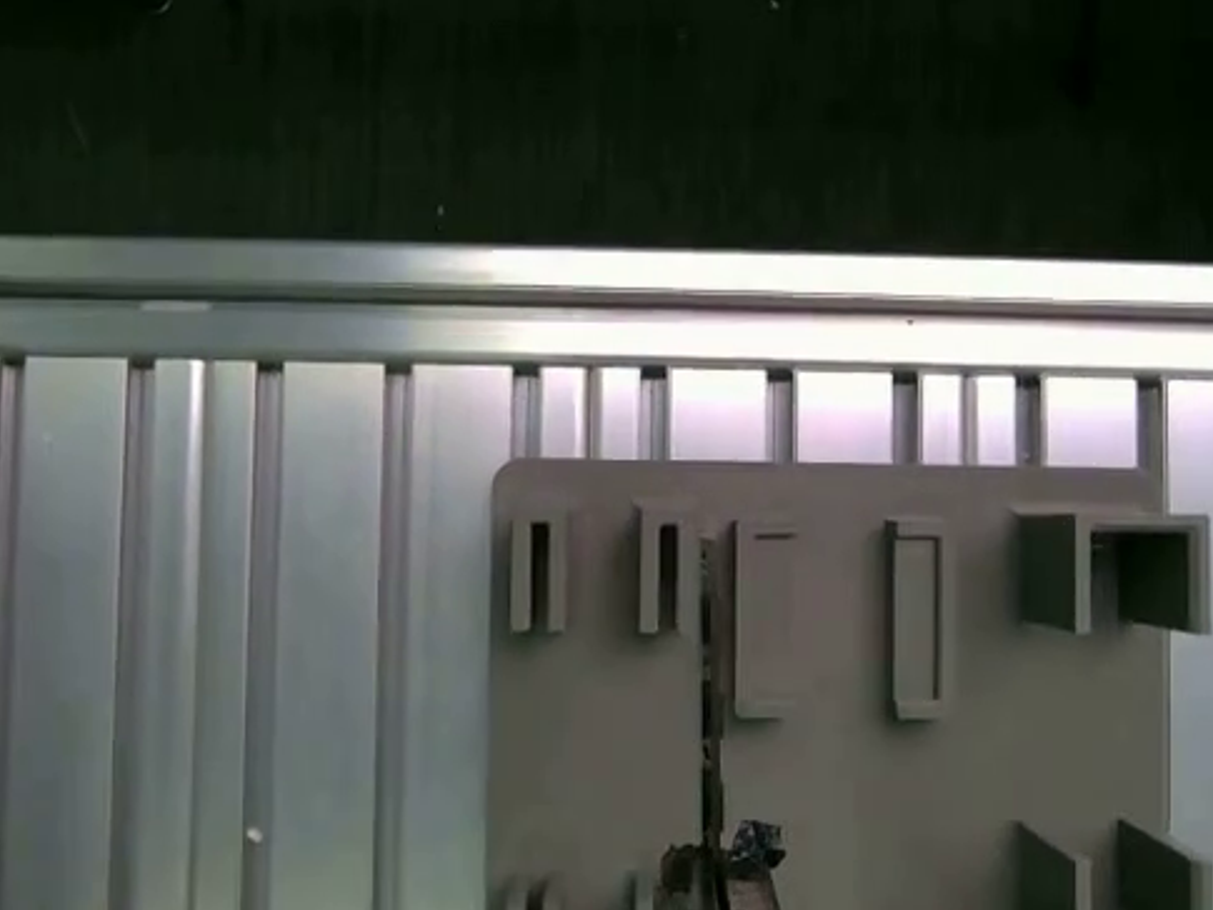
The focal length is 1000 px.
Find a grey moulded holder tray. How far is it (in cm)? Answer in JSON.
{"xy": [944, 646], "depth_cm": 28.9}
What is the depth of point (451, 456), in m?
0.31
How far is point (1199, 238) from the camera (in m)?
1.16
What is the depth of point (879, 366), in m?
0.31
